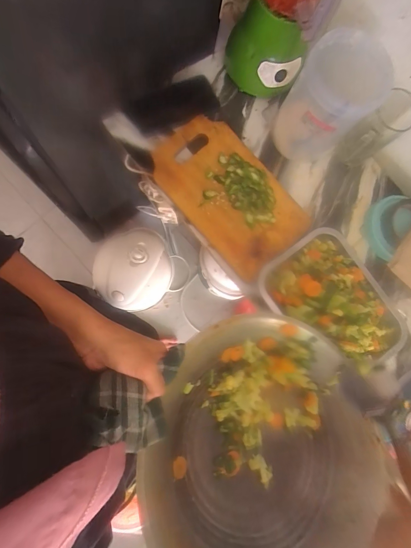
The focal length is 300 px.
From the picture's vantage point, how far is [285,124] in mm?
536

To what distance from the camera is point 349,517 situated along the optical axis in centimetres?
41.9

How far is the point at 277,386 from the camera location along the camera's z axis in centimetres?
50.5

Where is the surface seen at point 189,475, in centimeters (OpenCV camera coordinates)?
(-2.2, 27.5, 40.4)

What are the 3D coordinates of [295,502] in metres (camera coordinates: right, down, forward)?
(0.134, 0.339, 0.439)

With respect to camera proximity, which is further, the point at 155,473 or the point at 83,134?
the point at 83,134

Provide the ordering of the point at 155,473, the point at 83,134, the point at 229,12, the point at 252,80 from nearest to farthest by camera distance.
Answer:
1. the point at 155,473
2. the point at 252,80
3. the point at 229,12
4. the point at 83,134

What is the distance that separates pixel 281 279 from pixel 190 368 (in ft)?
0.71

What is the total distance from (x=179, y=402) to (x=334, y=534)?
282mm

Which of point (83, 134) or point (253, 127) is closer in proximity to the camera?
point (253, 127)

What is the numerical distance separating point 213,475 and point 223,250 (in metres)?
0.35

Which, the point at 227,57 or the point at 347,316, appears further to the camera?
the point at 227,57

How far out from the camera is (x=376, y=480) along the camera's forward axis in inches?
17.14

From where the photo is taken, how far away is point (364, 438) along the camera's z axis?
1.526ft

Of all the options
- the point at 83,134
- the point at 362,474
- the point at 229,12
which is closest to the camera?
the point at 362,474

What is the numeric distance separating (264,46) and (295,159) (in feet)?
0.62

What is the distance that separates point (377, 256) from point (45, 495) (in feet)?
1.94

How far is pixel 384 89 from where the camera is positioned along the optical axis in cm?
42.4

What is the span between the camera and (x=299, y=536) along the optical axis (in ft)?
1.35

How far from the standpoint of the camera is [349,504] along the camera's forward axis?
1.408 feet

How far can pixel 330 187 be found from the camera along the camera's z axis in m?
0.57

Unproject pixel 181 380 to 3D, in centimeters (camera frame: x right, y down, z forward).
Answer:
(-3.3, 14.6, 40.4)

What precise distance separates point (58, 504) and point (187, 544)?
0.27m
